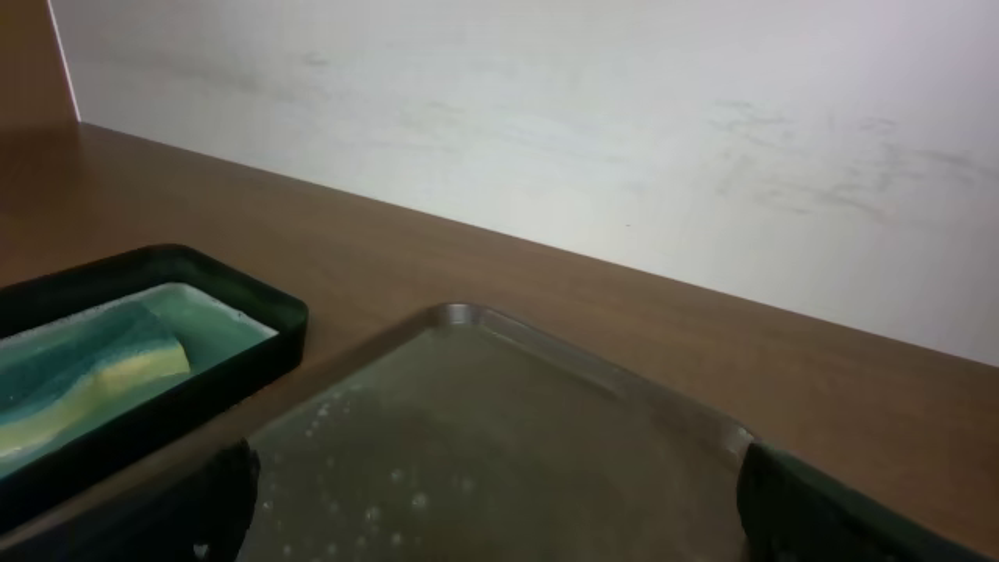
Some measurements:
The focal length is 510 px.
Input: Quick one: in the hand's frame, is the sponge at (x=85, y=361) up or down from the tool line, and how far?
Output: 111 mm down.
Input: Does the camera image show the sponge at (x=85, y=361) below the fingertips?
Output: No.
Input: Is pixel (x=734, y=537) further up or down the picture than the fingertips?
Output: Down.
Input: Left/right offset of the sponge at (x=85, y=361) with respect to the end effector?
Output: 265 mm to the left.
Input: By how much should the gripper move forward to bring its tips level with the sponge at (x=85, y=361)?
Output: ~197 mm.
